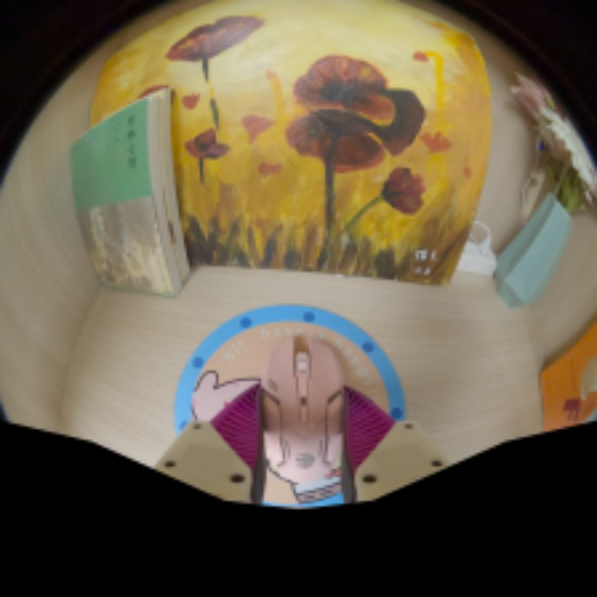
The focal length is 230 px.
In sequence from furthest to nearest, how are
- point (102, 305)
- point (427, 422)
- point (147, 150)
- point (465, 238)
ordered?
1. point (102, 305)
2. point (465, 238)
3. point (427, 422)
4. point (147, 150)

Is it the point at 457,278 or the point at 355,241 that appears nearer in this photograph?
the point at 355,241

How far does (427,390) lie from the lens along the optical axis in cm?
19.6

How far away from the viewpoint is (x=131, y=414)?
17.0cm

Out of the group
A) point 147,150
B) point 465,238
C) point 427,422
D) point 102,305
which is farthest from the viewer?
point 102,305

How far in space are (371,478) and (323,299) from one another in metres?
0.21

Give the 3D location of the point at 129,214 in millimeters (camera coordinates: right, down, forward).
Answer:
(-182, -89, 187)

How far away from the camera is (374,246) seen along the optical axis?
24.0 centimetres

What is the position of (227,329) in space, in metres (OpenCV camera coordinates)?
(-0.074, 0.033, 0.234)

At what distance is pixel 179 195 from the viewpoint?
218 mm

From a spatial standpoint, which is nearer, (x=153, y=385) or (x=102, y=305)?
(x=153, y=385)

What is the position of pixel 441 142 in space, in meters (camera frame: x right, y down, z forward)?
(0.134, -0.147, 0.150)

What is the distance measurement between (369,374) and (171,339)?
0.683 ft

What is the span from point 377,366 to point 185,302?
22.4 cm

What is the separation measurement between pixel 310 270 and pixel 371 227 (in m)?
0.09

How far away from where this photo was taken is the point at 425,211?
203 mm

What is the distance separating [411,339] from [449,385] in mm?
69

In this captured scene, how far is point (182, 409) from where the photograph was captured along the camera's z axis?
0.18 m

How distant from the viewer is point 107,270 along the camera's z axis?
9.50 inches

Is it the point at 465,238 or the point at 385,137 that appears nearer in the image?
the point at 385,137

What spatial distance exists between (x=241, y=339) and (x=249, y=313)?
32 millimetres

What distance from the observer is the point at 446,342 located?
0.23m

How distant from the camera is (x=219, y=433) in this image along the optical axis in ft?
0.30
